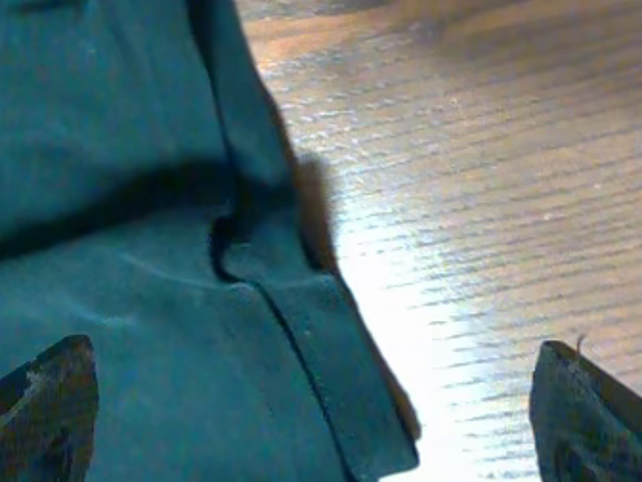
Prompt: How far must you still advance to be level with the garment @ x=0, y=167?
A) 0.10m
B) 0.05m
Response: A) 0.10m

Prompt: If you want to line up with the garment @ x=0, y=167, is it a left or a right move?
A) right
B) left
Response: B) left

